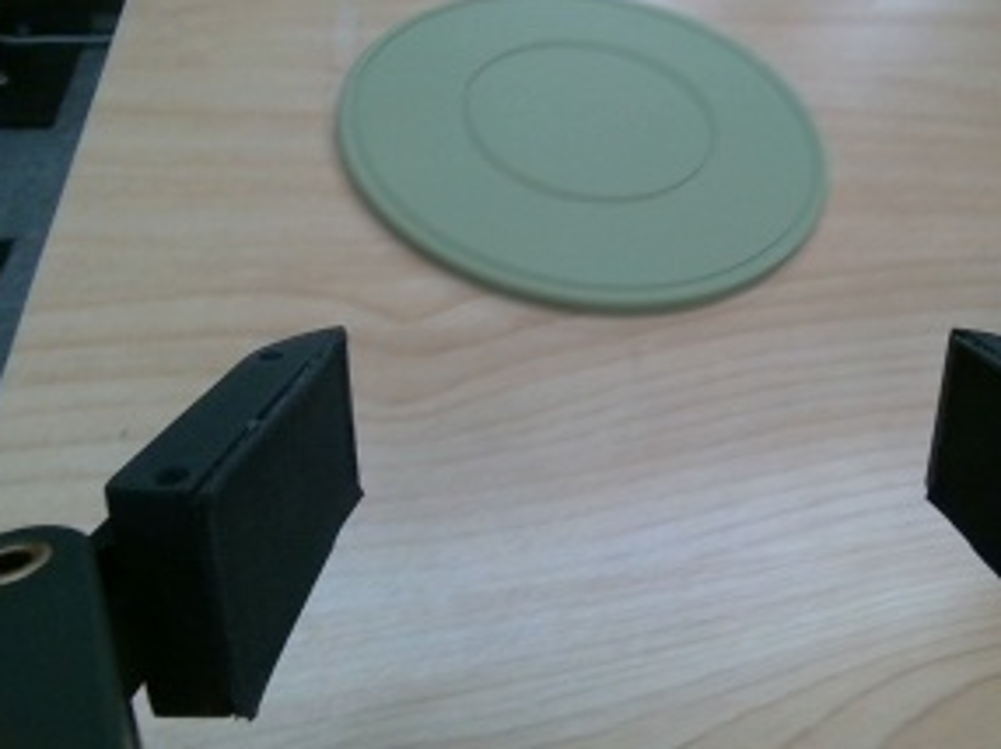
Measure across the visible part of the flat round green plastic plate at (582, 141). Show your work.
True span ≈ 15.4 cm
Opposite edges: (341, 150), (817, 150)
Apparent span = 817 - 341 = 476 px
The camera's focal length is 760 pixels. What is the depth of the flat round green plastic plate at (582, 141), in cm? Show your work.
Distance = focal length · true span / apparent span = 760 · 15.4 / 476 = 24.6 cm
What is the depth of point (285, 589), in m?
0.076
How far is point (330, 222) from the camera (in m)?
0.213
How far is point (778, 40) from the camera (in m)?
0.306
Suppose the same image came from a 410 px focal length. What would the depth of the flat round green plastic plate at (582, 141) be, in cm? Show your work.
Distance = focal length · true span / apparent span = 410 · 15.4 / 476 = 13.3 cm
